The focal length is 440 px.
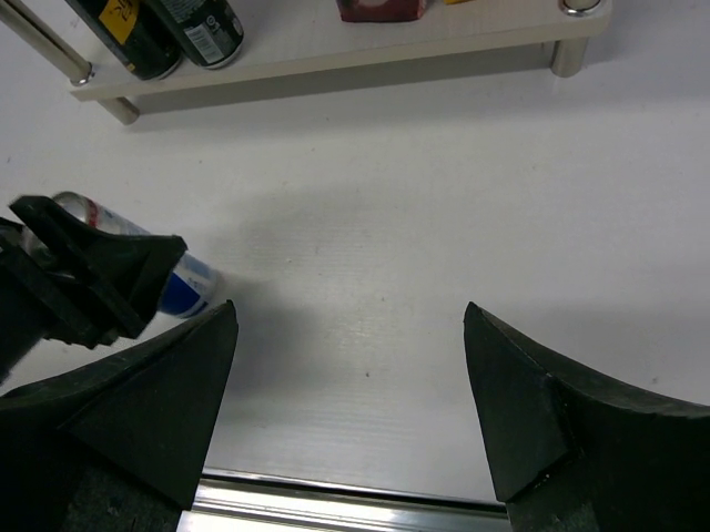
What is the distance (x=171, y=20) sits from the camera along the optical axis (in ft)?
1.114

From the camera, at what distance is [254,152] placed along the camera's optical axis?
430mm

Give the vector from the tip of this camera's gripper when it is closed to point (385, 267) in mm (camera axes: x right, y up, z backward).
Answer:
(23, 15, -206)

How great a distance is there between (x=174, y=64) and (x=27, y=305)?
27.1 centimetres

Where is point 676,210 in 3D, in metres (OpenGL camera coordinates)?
(0.226, 0.039, -0.312)

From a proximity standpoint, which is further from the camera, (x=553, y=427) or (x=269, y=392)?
(x=269, y=392)

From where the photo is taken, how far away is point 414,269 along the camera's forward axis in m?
0.348

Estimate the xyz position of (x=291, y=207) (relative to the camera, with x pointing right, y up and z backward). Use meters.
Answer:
(-0.067, 0.051, -0.397)

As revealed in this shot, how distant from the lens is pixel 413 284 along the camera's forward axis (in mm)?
344

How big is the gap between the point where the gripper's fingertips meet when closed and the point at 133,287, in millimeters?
186

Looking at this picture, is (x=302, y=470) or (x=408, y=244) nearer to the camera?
(x=302, y=470)

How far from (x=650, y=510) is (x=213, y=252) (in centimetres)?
39.2

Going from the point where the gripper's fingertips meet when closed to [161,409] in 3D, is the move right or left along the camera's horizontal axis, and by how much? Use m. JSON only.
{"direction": "left", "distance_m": 0.040}

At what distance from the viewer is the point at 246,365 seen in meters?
0.358

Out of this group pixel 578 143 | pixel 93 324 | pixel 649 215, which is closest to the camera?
pixel 93 324

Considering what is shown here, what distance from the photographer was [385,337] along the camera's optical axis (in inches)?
13.23

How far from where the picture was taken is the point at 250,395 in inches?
13.74

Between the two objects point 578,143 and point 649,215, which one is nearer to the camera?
point 649,215

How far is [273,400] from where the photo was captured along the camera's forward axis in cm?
34.3

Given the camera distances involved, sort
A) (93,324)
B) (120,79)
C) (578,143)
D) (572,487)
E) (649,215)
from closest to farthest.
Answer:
(572,487), (93,324), (649,215), (578,143), (120,79)

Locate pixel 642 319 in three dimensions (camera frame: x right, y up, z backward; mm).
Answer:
(190, -38, -294)

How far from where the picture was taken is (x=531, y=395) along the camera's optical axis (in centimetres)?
8.8

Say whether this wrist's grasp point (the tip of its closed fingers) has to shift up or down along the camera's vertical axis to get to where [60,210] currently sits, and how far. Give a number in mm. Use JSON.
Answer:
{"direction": "up", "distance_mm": 46}

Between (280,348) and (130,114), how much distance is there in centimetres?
33.1

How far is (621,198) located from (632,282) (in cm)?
6.5

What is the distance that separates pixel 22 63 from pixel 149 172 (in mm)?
319

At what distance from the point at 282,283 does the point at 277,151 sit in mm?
135
